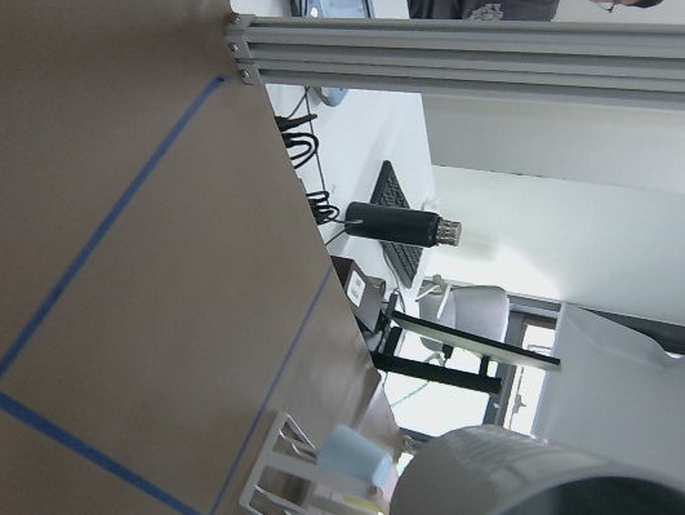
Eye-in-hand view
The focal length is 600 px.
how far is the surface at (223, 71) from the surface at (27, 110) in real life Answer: around 23.9 centimeters
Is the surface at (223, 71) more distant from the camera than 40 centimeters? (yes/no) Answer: yes
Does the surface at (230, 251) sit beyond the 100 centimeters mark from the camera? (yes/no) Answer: no
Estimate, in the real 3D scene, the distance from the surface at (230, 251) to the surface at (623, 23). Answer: around 45.8 centimeters
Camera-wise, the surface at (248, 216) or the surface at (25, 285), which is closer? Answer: the surface at (25, 285)
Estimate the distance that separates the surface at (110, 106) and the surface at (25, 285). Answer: around 15.5 centimeters
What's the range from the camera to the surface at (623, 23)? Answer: around 46.1 centimeters
